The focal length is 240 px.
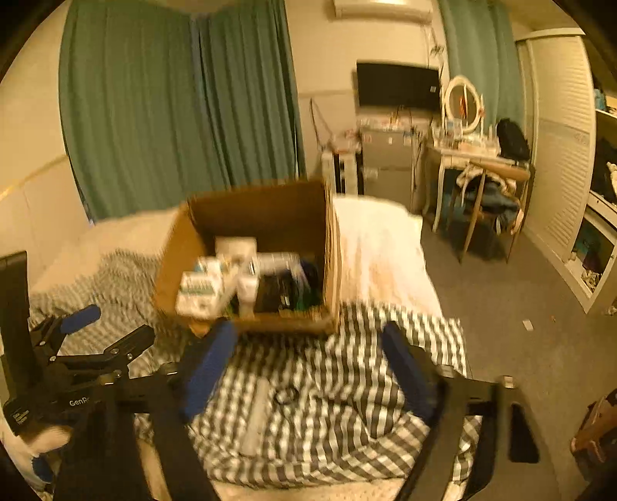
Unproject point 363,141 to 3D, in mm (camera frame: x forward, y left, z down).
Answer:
(1527, -388, -833)

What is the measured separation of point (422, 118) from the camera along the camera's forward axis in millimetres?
1591

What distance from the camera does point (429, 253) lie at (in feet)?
4.964

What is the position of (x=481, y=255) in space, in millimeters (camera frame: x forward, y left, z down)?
(1399, -1246, -18)

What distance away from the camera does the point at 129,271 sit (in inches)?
19.68

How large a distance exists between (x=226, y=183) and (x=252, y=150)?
0.439 m

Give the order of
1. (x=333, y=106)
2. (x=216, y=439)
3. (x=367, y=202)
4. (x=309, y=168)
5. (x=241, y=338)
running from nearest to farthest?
(x=216, y=439)
(x=241, y=338)
(x=367, y=202)
(x=333, y=106)
(x=309, y=168)

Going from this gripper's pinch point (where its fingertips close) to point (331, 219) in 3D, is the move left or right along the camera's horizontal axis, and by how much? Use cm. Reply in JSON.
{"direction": "right", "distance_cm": 2.9}

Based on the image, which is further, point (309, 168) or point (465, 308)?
point (309, 168)

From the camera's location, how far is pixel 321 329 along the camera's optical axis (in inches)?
12.94

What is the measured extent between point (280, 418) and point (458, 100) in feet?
7.504

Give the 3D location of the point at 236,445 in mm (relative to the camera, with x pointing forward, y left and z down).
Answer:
(235, 97, 251)

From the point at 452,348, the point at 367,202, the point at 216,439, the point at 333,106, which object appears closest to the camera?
the point at 216,439

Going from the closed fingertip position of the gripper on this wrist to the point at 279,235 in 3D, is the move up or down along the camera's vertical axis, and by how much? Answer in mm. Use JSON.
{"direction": "up", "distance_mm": 81}

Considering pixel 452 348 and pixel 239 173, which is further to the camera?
pixel 239 173

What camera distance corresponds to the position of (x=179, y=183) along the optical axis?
5.371 feet

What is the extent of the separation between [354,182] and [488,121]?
141.6 centimetres

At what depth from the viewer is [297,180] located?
368mm

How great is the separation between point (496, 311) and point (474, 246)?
2.198ft

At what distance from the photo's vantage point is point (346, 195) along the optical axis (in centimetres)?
175.4

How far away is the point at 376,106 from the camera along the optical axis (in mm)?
1604

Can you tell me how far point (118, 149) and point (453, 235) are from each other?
2428mm

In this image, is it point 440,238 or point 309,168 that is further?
point 309,168

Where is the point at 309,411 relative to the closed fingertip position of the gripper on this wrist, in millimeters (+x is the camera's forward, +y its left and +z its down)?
(140, 1, 168)

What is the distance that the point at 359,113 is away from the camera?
1.697 meters

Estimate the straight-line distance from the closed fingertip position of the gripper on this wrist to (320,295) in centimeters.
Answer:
22.7

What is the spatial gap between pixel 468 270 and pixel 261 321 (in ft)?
4.936
